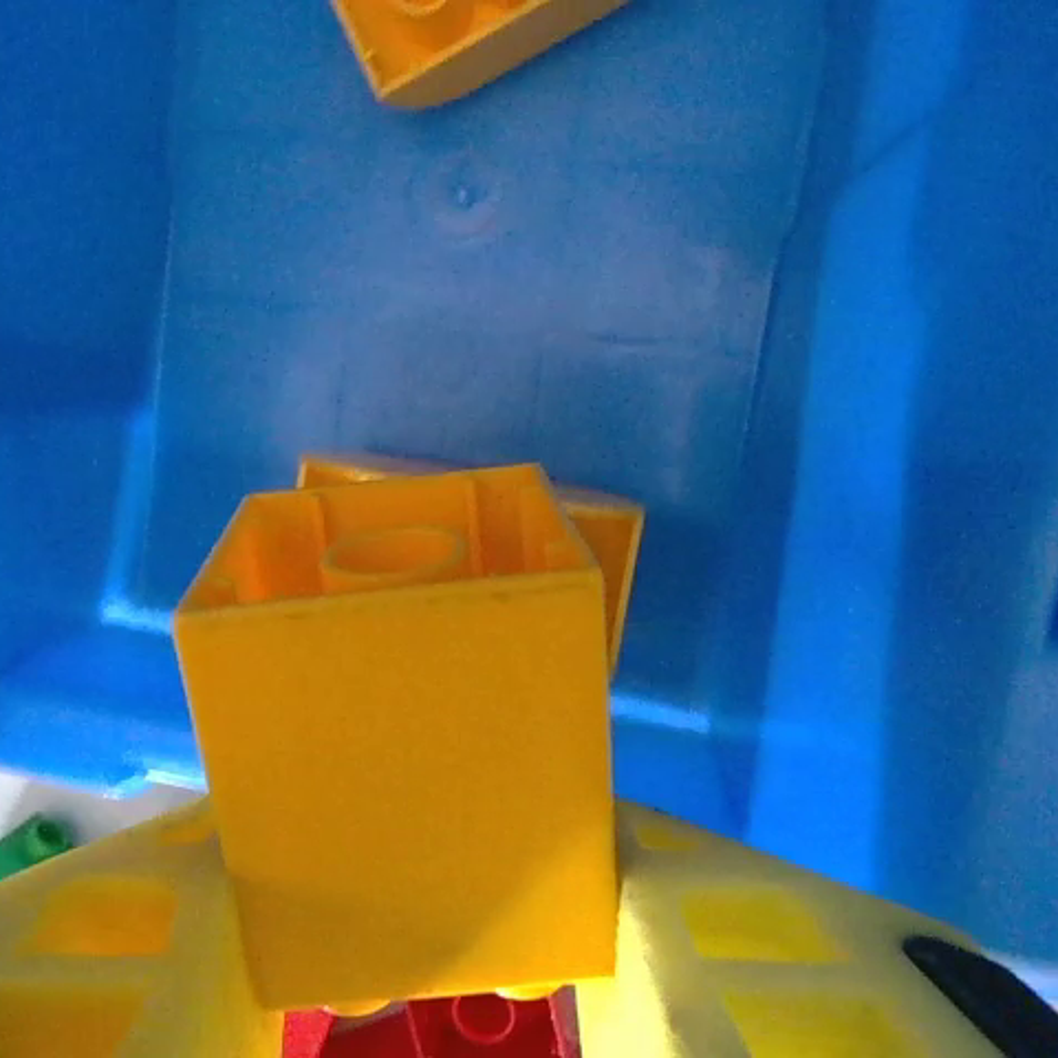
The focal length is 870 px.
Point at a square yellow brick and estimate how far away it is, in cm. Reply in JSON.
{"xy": [393, 640], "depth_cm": 6.4}
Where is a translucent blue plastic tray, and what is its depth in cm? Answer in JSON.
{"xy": [774, 270], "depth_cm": 16.3}
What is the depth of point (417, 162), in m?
0.17
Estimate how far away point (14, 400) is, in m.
0.15
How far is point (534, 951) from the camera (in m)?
0.07
